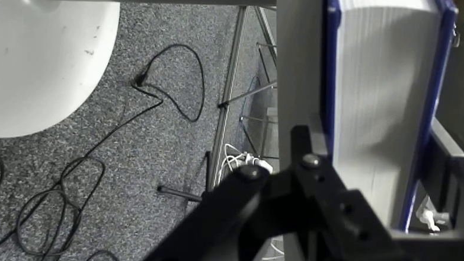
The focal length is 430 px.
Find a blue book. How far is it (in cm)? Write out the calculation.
Pixel: (390, 6)
Edge pixels: (325, 56), (446, 60)
Apparent size = sqrt((446 - 325)**2 + (60 - 56)**2) = 121 px
Real size ~ 4.0 cm
Distance from the camera = focal length * real size / apparent size = 430 * 4.0 / 121 = 14.2 cm
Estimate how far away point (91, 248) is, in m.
1.072
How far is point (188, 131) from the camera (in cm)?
160.2
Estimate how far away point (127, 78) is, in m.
1.213
